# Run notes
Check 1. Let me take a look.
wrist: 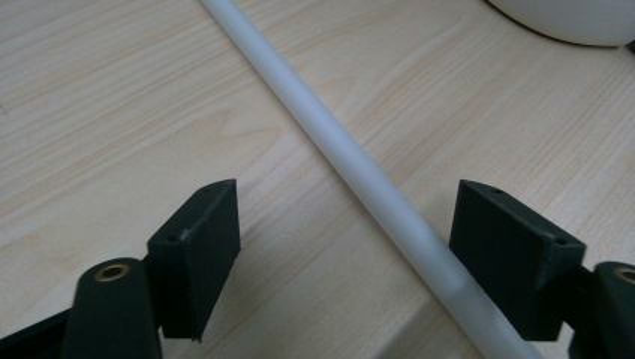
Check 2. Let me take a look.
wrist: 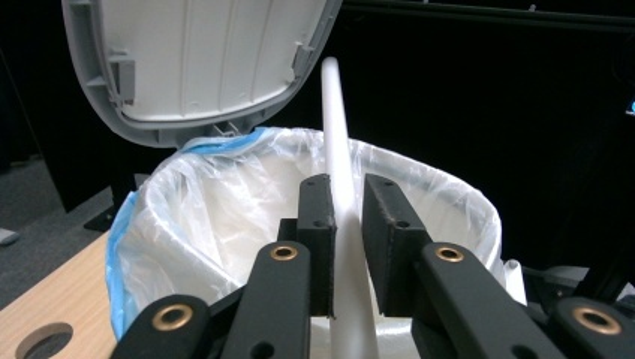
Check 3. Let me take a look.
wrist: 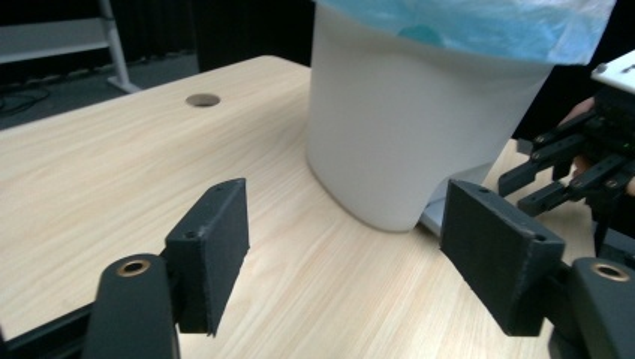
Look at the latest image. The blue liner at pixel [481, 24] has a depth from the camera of 7.1 in.
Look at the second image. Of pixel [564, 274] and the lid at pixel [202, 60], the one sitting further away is pixel [564, 274].
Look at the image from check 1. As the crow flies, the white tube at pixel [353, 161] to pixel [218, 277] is 2.4 in.
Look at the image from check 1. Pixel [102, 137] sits 5.1 in from the camera.
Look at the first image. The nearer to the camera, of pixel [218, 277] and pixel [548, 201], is pixel [218, 277].
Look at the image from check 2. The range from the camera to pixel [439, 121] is 44.0 in.
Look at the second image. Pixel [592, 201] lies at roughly 42.5 in from the camera.
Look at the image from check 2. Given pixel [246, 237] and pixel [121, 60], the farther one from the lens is pixel [246, 237].
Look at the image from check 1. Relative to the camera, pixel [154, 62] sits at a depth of 5.9 in.
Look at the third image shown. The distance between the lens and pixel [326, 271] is 10.7 in.
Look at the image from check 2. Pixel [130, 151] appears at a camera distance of 58.4 in.
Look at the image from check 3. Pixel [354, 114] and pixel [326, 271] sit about 5.3 in from each other.
